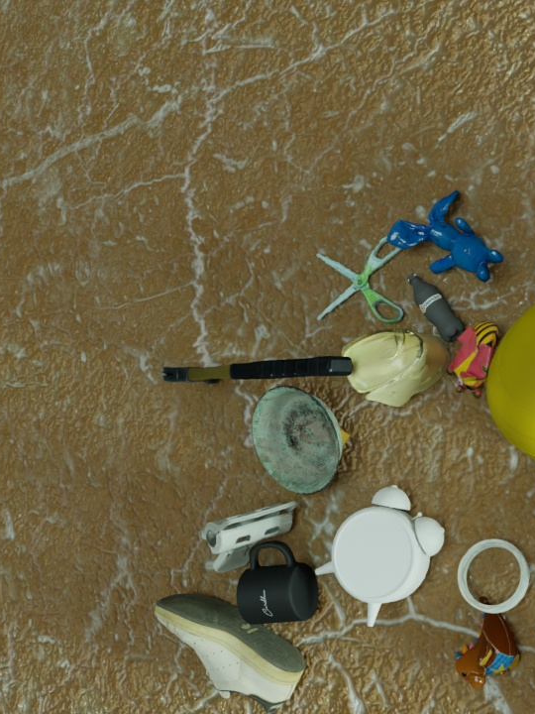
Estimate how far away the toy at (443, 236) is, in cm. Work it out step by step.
Opposite edges: (433, 205), (486, 282)
Physical size ≈ 12.4 cm
Size in pixels = sqrt((486 - 433)^2 + (282 - 205)^2) = 93 px
Focal length ≈ 910 px
Distance = focal length * physical size / size in pixels = 910 * 12.4 / 93 = 121.3 cm
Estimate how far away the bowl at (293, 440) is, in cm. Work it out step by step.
Opposite edges: (297, 388), (297, 493)
Physical size ≈ 14.9 cm
Size in pixels = 493 - 388 = 105 px
Distance = focal length * physical size / size in pixels = 910 * 14.9 / 105 = 129.1 cm
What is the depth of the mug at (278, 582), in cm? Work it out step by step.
Opposite edges: (274, 540), (274, 623)
Physical size ≈ 11.5 cm
Size in pixels = 623 - 540 = 83 px
Distance = focal length * physical size / size in pixels = 910 * 11.5 / 83 = 126.1 cm
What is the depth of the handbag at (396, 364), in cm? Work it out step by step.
Opposite edges: (342, 355), (449, 355)
Physical size ≈ 14.2 cm
Size in pixels = 449 - 342 = 107 px
Distance = focal length * physical size / size in pixels = 910 * 14.2 / 107 = 120.8 cm
